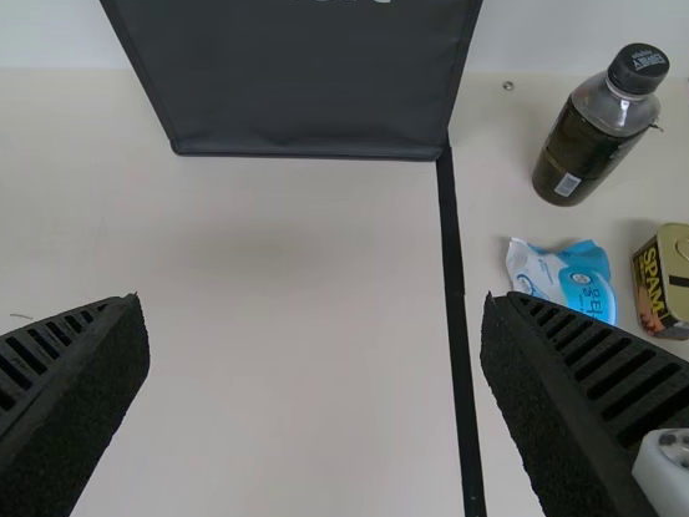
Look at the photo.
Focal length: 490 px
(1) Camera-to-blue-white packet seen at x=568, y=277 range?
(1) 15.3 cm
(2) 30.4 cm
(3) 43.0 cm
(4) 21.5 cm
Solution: 3
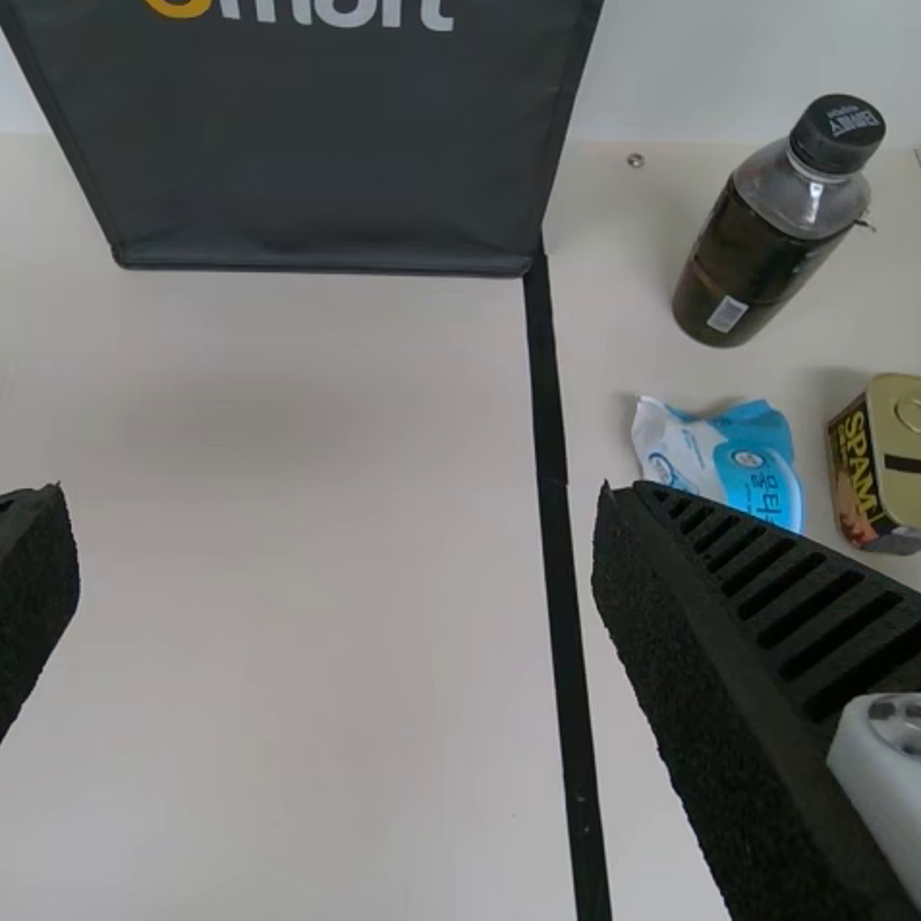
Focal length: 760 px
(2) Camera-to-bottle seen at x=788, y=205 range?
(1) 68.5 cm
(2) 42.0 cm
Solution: 2
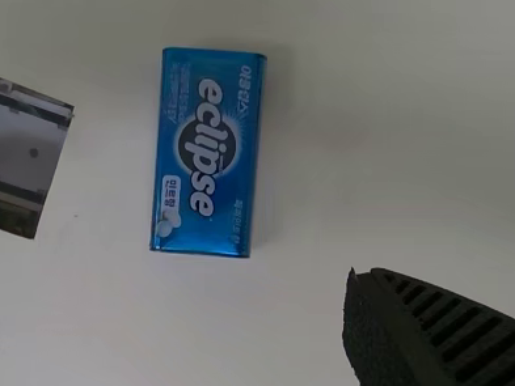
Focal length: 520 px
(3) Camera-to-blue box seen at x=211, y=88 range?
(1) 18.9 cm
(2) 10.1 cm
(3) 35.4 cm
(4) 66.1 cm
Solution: 1
